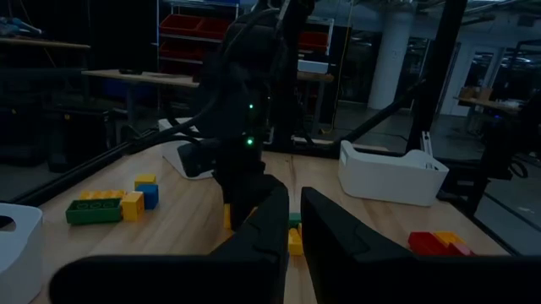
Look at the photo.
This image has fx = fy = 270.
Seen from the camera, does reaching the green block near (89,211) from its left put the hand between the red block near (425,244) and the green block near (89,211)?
no
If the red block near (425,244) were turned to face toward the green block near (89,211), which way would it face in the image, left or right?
left
